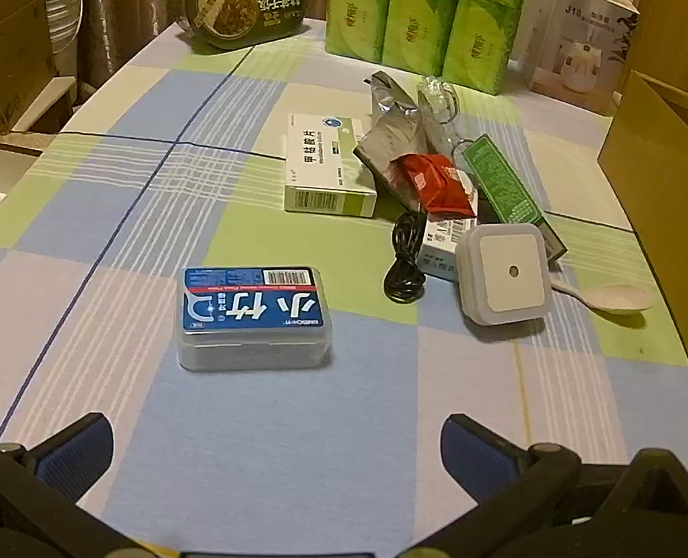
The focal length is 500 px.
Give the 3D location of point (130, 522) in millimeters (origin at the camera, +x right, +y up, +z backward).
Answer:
(-97, -115, -200)

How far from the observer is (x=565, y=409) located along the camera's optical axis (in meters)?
0.291

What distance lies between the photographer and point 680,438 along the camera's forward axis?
28.5 centimetres

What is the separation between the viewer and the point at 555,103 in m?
0.670

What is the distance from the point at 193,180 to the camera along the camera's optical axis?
15.68 inches

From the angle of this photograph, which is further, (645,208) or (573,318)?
(645,208)

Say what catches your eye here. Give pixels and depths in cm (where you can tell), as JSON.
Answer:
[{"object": "blue-labelled clear plastic box", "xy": [254, 317]}, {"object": "green box", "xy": [513, 191], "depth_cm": 37.2}, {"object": "white appliance carton", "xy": [581, 40], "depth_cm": 61.0}, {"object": "black cable", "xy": [406, 262]}, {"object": "red packet", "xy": [436, 179], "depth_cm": 36.9}, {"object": "white medicine box", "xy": [328, 165], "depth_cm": 40.0}]

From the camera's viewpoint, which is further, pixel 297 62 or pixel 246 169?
pixel 297 62

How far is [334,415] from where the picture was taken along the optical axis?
264 millimetres

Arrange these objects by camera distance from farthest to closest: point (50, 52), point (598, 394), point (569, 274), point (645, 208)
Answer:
point (50, 52) → point (645, 208) → point (569, 274) → point (598, 394)

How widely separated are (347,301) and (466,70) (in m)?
0.448

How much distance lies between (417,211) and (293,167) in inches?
4.04

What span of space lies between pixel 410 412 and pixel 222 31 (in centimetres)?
53.7

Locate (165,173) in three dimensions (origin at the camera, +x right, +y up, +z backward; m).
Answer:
(-0.149, 0.091, -0.400)

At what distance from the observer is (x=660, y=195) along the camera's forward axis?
0.414m

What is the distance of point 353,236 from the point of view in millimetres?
378

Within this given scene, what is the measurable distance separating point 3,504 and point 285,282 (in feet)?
0.735

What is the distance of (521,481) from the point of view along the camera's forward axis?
0.083 metres
